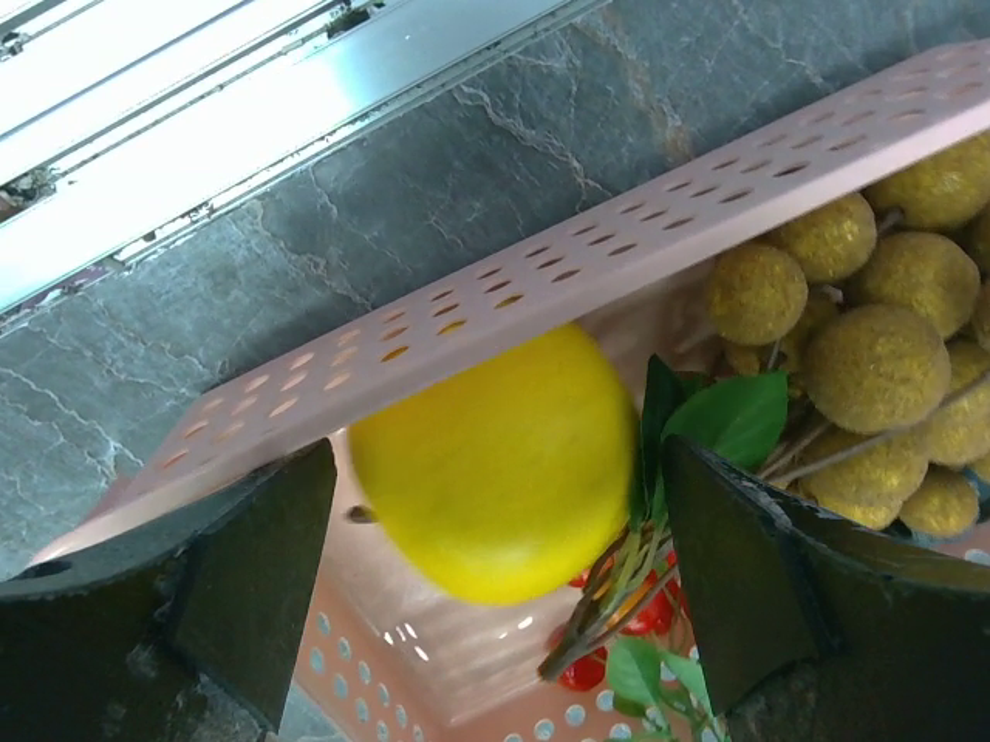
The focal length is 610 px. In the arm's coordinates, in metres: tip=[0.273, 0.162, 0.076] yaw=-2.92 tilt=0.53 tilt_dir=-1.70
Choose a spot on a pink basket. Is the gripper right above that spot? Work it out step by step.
Pink basket: at (404, 663)
Spot straight below the gripper: (494, 447)
Offset right in the image ≈ -0.027 m
Offset up in the image ≈ -0.129 m
Image right, in the arm's axes = (cos(yaw), sin(yaw)) = (cos(-2.92), sin(-2.92)) = (-0.976, -0.220)
Image up, in the arm's axes = (-sin(yaw), cos(yaw)) = (0.220, -0.976)
Move = offset right × image right + offset up × image up = -0.027 × (-0.976, -0.220) + (-0.129) × (0.220, -0.976) = (-0.002, 0.132) m
Target = tip + move = (0.273, 0.162) + (-0.002, 0.132) = (0.271, 0.294) m
Distance to move = √((-0.002)² + 0.132²) = 0.132 m
Lined up (within 0.02 m)? 0.132 ≥ 0.02, so no
